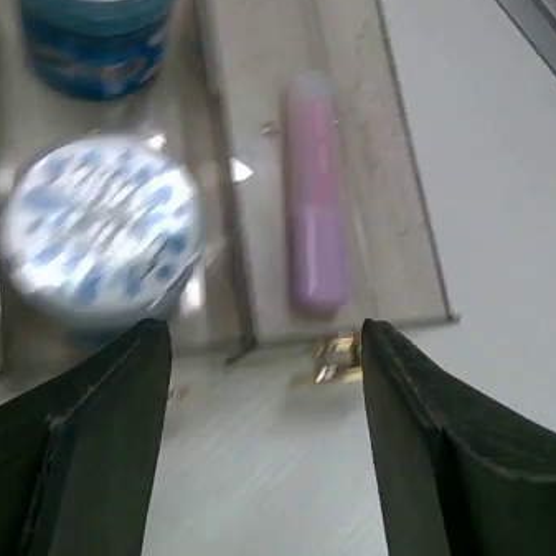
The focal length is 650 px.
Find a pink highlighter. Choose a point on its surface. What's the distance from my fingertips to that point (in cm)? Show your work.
Where the fingertips would meet: pixel (264, 332), depth ≈ 14.9 cm
Pink highlighter: pixel (315, 203), depth ≈ 30.7 cm
Ahead = object depth - fingertip depth = 30.7 - 14.9 = 15.8 cm
Right of the fingertips ≈ 1.8 cm
Down from the fingertips ≈ -4.4 cm
Distance = √(ahead² + right² + down²) = √(15.8² + 1.8² + (-4.4)²) = 16.5 cm
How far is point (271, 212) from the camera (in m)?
0.31
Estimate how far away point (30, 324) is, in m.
0.26
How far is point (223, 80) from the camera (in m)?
0.32
